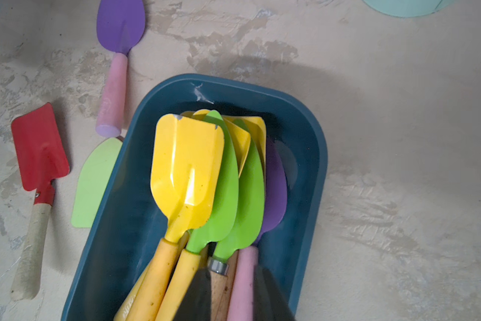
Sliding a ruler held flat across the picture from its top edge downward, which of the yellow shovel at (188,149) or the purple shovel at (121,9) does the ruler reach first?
the purple shovel
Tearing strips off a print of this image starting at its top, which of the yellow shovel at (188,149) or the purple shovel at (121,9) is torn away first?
the purple shovel
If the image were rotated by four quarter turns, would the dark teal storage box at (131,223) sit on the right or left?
left
